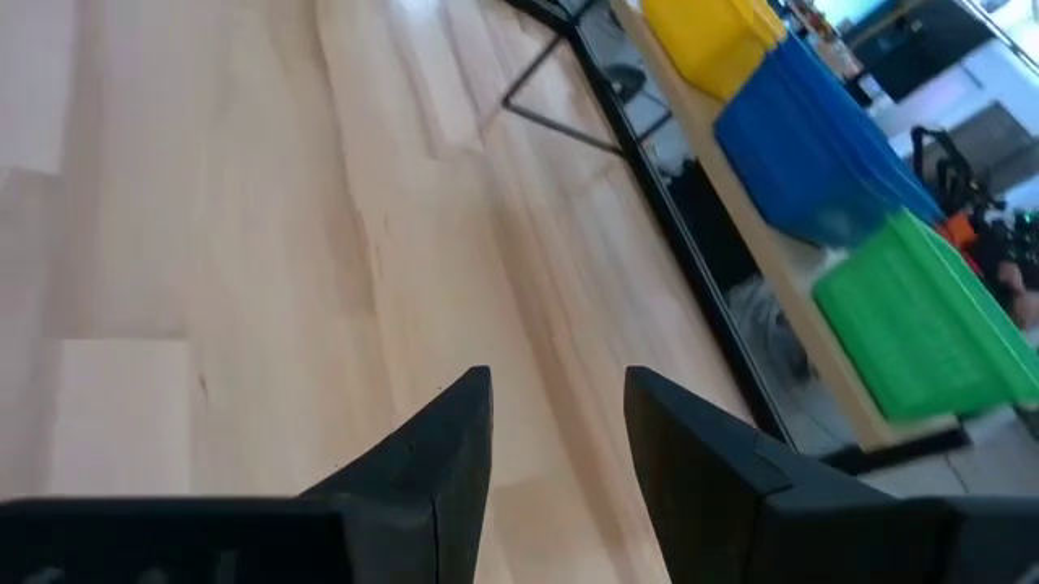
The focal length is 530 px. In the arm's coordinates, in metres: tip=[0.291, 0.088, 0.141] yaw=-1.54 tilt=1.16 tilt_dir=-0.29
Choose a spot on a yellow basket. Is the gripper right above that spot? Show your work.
Yellow basket: pixel (716, 33)
Spot straight below the gripper: (305, 550)
Gap right in the picture ≈ 0.142 m
Gap up in the picture ≈ 0.322 m
Picture right, in the arm's axes = (cos(yaw), sin(yaw)) = (cos(-1.54), sin(-1.54)) = (0.031, -1.000)
Picture up, in the arm's axes = (-sin(yaw), cos(yaw)) = (1.000, 0.031)
Move = gap right * picture right + gap up * picture up = 0.142 * (0.031, -1.000) + 0.322 * (1.000, 0.031) = (0.326, -0.132) m
Target = tip + move = (0.291, 0.088) + (0.326, -0.132) = (0.617, -0.044) m
Distance to move = sqrt(0.326^2 + (-0.132)^2) = 0.352 m
Lined up (within 0.02 m)? 0.352 >= 0.02, so no
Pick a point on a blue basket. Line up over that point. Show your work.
Blue basket: pixel (820, 169)
Spot straight below the gripper: (305, 550)
Gap right in the picture ≈ 0.186 m
Gap up in the picture ≈ 0.197 m
Picture right, in the arm's axes = (cos(yaw), sin(yaw)) = (cos(-1.54), sin(-1.54)) = (0.031, -1.000)
Picture up, in the arm's axes = (-sin(yaw), cos(yaw)) = (1.000, 0.031)
Move = gap right * picture right + gap up * picture up = 0.186 * (0.031, -1.000) + 0.197 * (1.000, 0.031) = (0.203, -0.180) m
Target = tip + move = (0.291, 0.088) + (0.203, -0.180) = (0.494, -0.092) m
Distance to move = sqrt(0.203^2 + (-0.180)^2) = 0.271 m
Lined up already (within 0.02 m)? 0.271 >= 0.02, so no
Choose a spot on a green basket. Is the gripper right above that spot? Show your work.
Green basket: pixel (944, 357)
Spot straight below the gripper: (305, 550)
Gap right in the picture ≈ 0.231 m
Gap up in the picture ≈ 0.087 m
Picture right, in the arm's axes = (cos(yaw), sin(yaw)) = (cos(-1.54), sin(-1.54)) = (0.031, -1.000)
Picture up, in the arm's axes = (-sin(yaw), cos(yaw)) = (1.000, 0.031)
Move = gap right * picture right + gap up * picture up = 0.231 * (0.031, -1.000) + 0.087 * (1.000, 0.031) = (0.094, -0.228) m
Target = tip + move = (0.291, 0.088) + (0.094, -0.228) = (0.385, -0.140) m
Distance to move = sqrt(0.094^2 + (-0.228)^2) = 0.247 m
Lined up (within 0.02 m)? 0.247 >= 0.02, so no
